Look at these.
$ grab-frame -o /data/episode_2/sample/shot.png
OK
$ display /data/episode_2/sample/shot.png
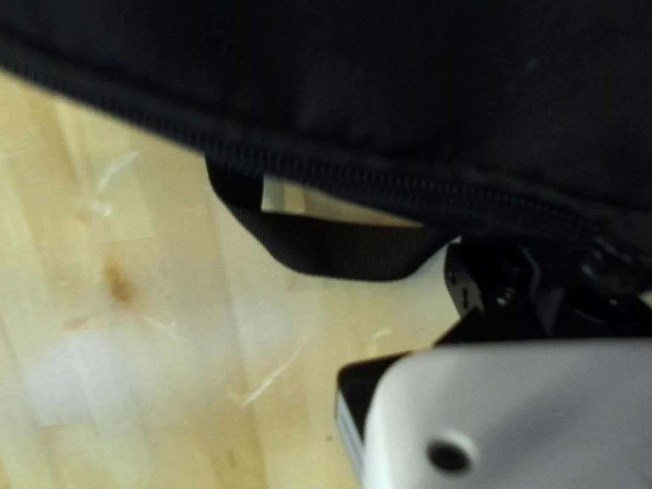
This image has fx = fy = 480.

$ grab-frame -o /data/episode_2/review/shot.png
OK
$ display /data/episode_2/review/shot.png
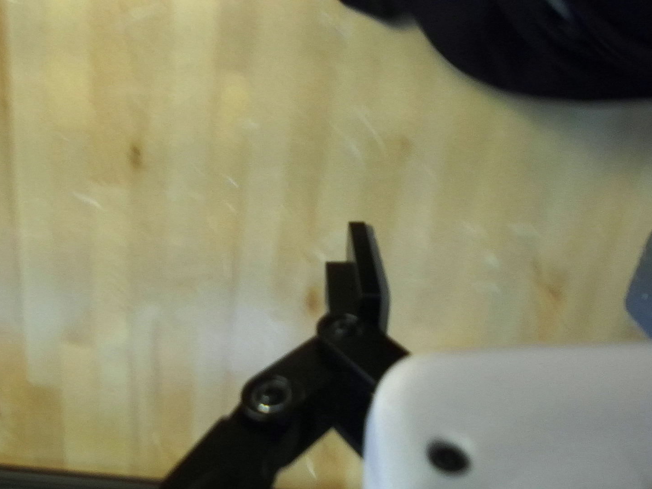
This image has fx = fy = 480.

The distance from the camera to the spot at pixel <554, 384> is 0.074 m.
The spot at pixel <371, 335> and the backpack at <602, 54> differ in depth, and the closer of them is the spot at pixel <371, 335>.
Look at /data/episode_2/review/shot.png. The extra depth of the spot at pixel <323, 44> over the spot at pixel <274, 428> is 0.224 m.
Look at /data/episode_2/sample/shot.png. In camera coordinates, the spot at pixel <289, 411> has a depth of 0.253 m.
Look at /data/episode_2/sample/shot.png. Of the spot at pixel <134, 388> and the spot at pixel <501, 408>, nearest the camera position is the spot at pixel <501, 408>.
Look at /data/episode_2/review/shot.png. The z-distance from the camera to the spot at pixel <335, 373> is 0.100 m.
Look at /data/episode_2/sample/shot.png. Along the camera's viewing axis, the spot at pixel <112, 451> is 0.258 m out.
